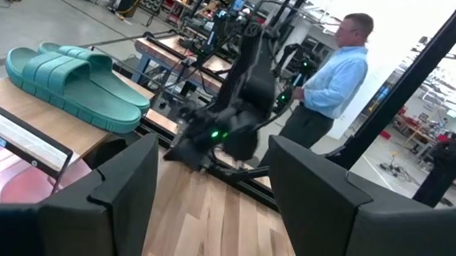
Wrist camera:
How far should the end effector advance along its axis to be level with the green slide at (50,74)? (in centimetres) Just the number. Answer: 35.3
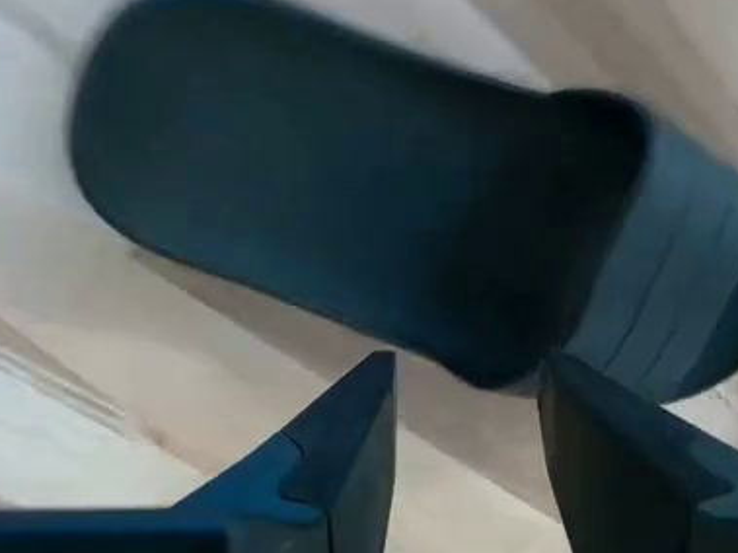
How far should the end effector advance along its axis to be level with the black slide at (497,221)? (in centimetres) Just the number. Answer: 10.6
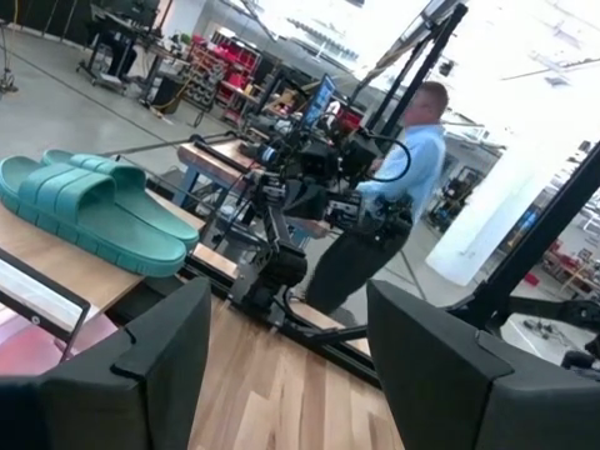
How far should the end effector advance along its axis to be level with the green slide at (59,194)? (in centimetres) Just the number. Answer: 35.3
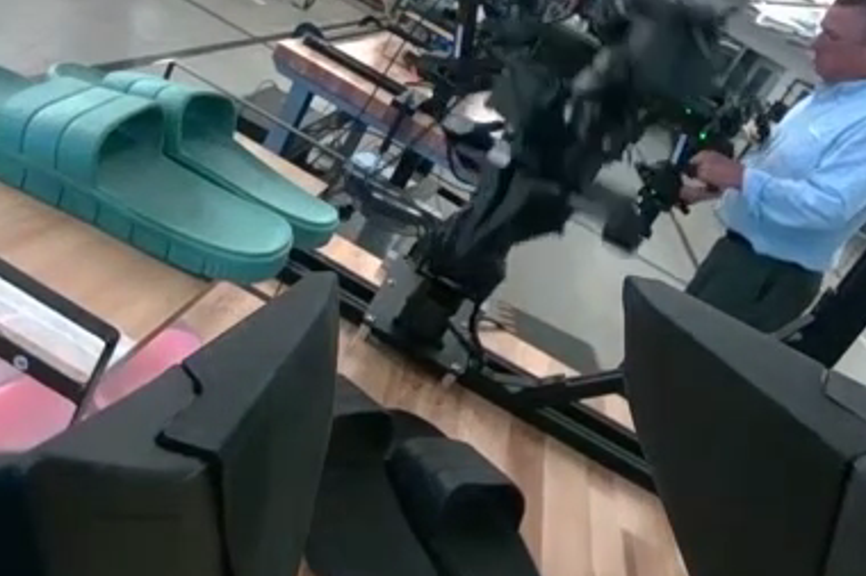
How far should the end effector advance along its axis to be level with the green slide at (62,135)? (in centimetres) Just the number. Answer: 35.3
